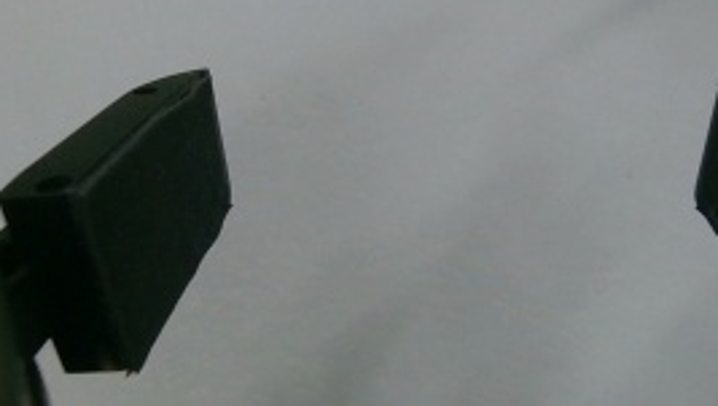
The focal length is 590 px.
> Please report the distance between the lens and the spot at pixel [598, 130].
Roughly 18 cm
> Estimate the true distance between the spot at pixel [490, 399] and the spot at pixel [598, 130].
Roughly 9 cm
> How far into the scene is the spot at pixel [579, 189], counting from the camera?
Roughly 17 cm
